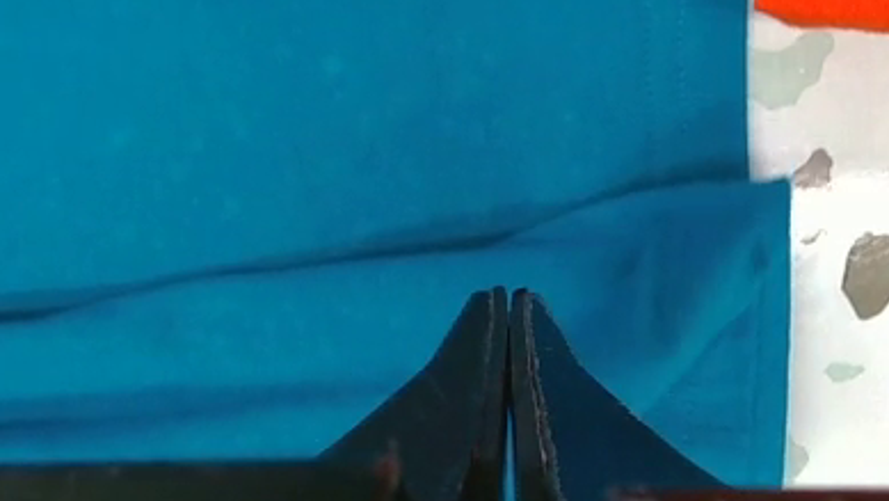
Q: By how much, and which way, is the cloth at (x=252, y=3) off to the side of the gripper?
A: Left by 5.3 cm
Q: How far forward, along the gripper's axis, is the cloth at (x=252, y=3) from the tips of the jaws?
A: 6.8 cm
